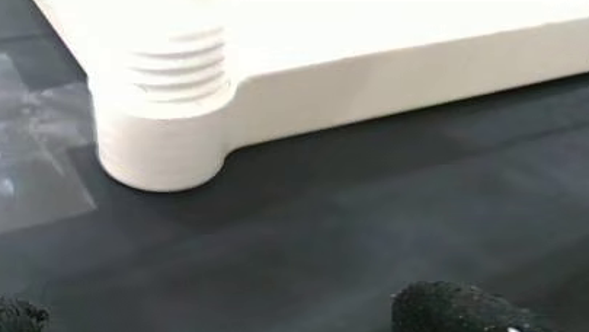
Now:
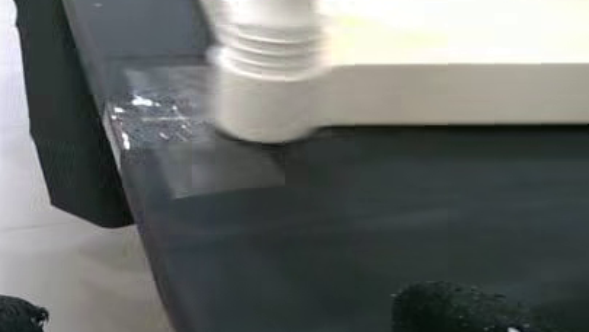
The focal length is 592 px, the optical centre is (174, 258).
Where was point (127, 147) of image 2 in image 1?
out of view
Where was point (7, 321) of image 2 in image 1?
on the gripper
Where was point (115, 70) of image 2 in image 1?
out of view
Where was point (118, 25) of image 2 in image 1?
out of view
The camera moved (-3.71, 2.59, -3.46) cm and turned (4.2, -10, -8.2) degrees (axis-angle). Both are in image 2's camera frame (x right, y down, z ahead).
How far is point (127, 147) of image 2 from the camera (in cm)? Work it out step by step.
Match in image 1: out of view, so can't triangulate
Depth ≈ 26.8 cm
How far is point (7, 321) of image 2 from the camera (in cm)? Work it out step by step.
Match in image 1: it moves with the camera, so can't triangulate
Depth ≈ 9.1 cm
